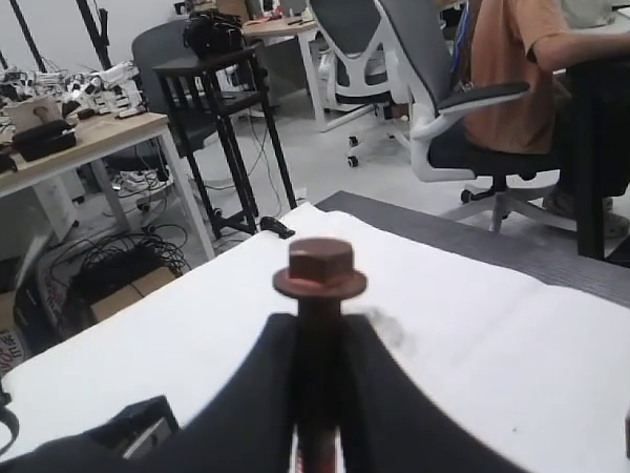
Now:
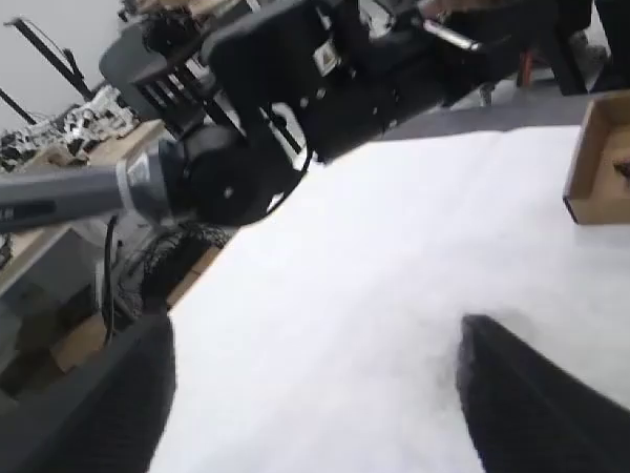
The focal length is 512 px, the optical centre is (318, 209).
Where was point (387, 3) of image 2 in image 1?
[435, 90]
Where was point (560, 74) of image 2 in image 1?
[582, 232]
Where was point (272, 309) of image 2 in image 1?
[186, 393]
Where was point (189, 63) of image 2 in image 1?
[220, 74]
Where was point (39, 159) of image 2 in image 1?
[25, 105]
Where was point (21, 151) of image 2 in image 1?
[18, 93]
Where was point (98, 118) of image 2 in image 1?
[105, 89]
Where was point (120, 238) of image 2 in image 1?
[78, 218]
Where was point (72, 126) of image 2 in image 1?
[75, 87]
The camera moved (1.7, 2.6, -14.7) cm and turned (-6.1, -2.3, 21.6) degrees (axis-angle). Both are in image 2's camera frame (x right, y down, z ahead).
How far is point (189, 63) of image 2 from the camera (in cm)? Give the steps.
In image 1: (220, 74)
Lens distortion: small
Without the rotation = (220, 74) rotated by (6.1, 2.3, -21.6) degrees = (184, 60)
Shift in x = 184 - 189 = -5 px, too small to triangulate
Depth by eye ≈ 246.3 cm
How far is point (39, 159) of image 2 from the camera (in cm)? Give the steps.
In image 1: (25, 105)
Lens distortion: small
Without the rotation = (25, 105) rotated by (6.1, 2.3, -21.6) degrees = (20, 163)
Shift in x = 20 - 39 = -19 px
Pixels from centre = 20 - 318 = -298 px
Depth = (focal length * move right - pixels from centre * move ahead) / shift = (512 * 1.7 - (-298) * (-14.7)) / (-19) = (870.4 - 4380.6) / (-19) = -3510.2 / (-19) = 184.7 cm
